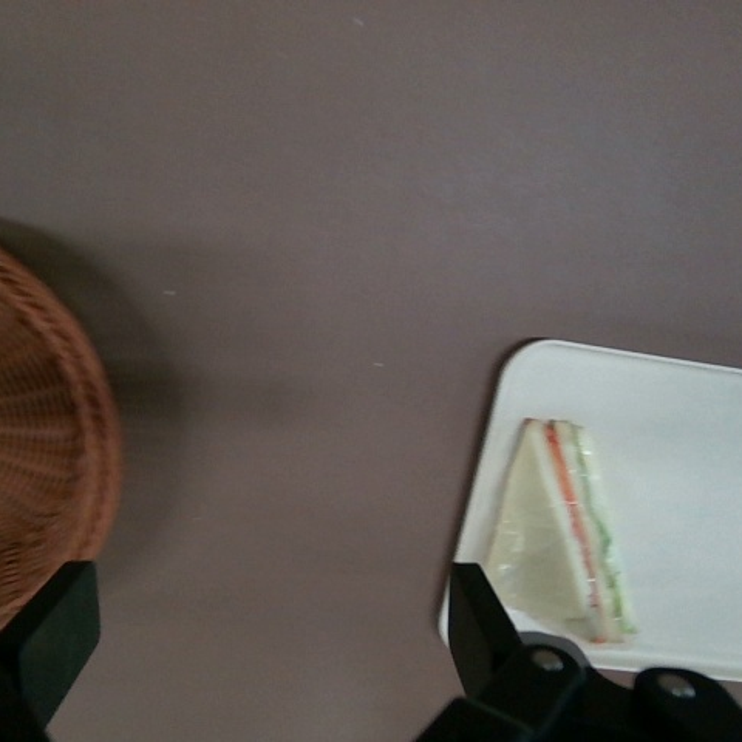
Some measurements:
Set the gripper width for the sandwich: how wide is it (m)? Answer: about 0.09 m
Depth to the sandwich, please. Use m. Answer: about 0.41 m
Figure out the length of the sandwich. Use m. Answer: about 0.14 m
